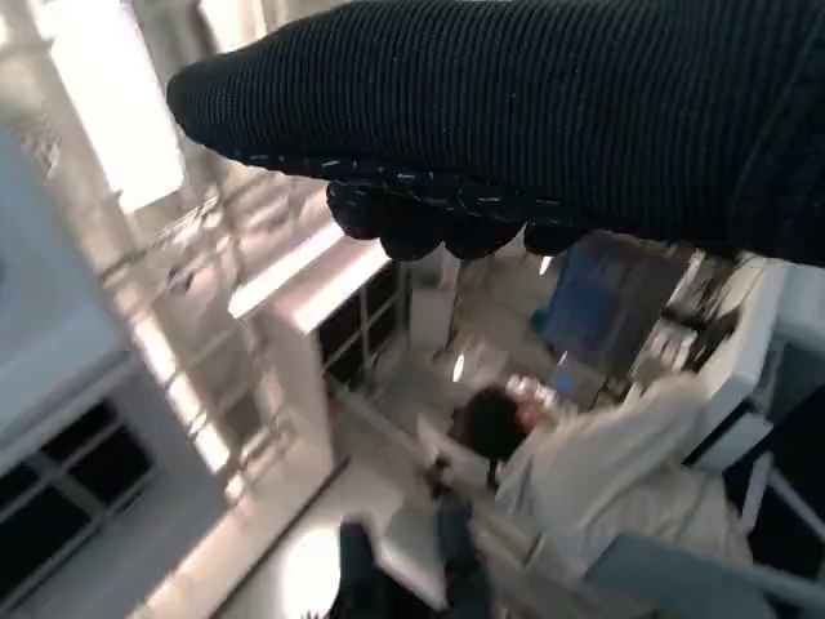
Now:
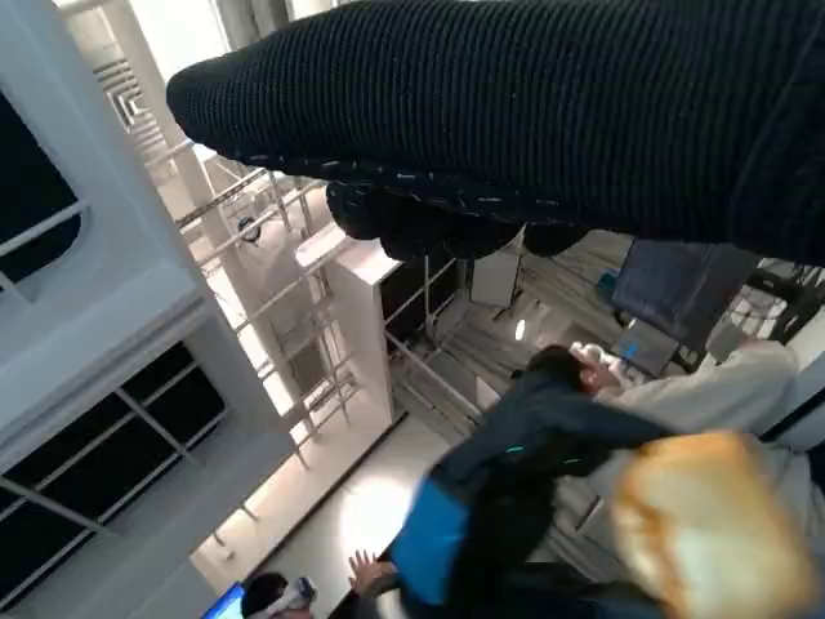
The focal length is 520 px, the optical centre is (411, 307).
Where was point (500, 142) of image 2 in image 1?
on the gripper
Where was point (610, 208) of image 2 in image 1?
on the gripper
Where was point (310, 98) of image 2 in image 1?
on the gripper
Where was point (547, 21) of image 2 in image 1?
on the gripper
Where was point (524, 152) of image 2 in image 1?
on the gripper
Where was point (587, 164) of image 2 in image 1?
on the gripper
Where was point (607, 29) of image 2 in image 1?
on the gripper
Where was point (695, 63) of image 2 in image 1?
on the gripper
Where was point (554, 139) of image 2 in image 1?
on the gripper
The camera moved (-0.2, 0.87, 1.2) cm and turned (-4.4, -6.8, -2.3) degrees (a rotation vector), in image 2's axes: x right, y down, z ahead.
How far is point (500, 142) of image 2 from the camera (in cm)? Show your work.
Match in image 1: it moves with the camera, so can't triangulate
Depth by eye ≈ 6.6 cm
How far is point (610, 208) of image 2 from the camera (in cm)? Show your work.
Match in image 1: it moves with the camera, so can't triangulate
Depth by eye ≈ 6.5 cm
